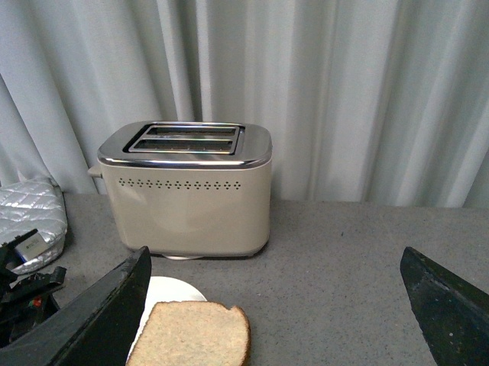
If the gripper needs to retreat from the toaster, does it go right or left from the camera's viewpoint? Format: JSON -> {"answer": "right"}
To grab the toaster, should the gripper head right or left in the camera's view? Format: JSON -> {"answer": "left"}
